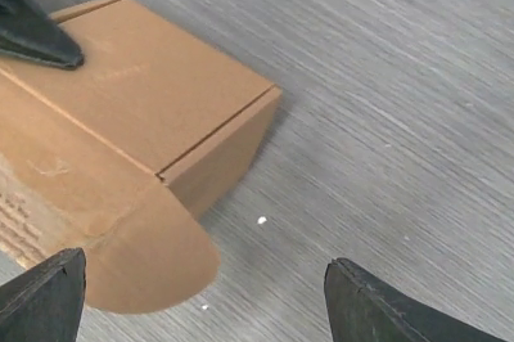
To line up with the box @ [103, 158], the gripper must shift left.
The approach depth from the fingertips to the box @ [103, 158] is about 0.06 m.
